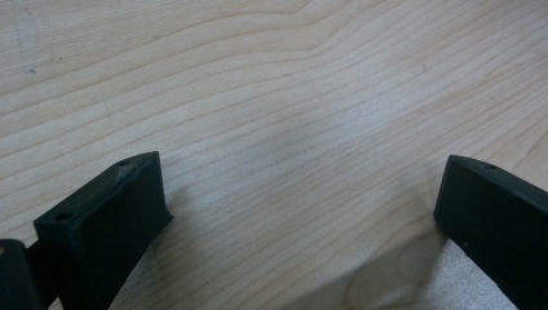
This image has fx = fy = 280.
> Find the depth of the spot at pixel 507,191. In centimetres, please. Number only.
6.1
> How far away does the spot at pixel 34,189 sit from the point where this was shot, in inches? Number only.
3.9
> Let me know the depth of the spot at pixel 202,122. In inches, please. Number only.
4.4
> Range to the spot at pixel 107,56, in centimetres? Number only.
12.6
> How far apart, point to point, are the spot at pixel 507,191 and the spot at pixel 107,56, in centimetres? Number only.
15.1
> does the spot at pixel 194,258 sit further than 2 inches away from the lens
Yes.
